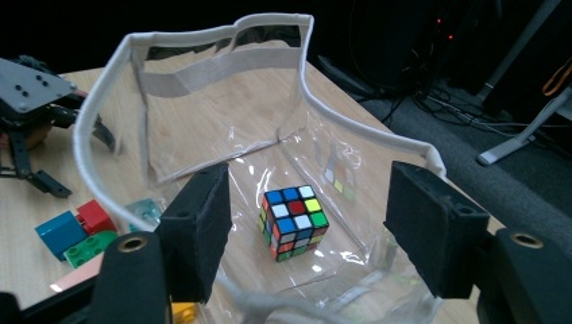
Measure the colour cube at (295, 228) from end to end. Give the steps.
Actual size: about 7.5 cm
Edge pixels: (281, 189), (304, 251)
Apparent size = sqrt((304 - 281)^2 + (251 - 189)^2) = 66 px
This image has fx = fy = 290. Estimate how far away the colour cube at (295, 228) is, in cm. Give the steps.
Distance = focal length * actual size / apparent size = 290 * 7.5 / 66 = 33.0 cm
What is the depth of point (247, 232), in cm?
34.8
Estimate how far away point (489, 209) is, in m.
1.317
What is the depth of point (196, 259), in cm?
6.7
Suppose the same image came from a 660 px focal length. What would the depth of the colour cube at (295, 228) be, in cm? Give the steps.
Distance = focal length * actual size / apparent size = 660 * 7.5 / 66 = 75.0 cm
